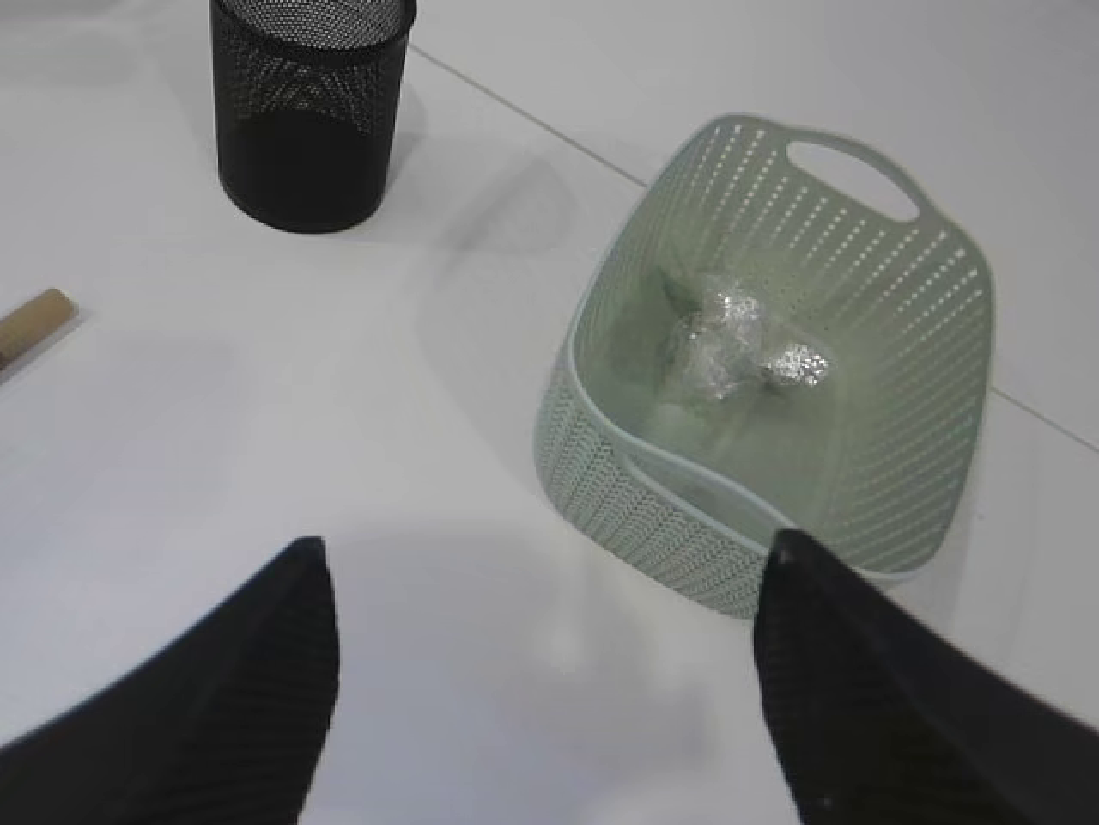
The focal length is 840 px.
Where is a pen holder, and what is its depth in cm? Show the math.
Location: (311, 105)
Edge pixels: (215, 116), (395, 116)
Apparent size = 395 - 215 = 180 px
Physical size ≈ 7.7 cm
Distance = focal length · physical size / apparent size = 840 · 7.7 / 180 = 35.9 cm
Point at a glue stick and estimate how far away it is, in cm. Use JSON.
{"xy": [26, 329], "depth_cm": 32.5}
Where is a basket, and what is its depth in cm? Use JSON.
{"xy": [926, 446], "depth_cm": 35.1}
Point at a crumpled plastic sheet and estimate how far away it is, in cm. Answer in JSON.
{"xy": [737, 342], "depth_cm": 38.2}
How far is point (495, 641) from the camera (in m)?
0.32
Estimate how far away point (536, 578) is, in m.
0.34
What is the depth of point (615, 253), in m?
0.33
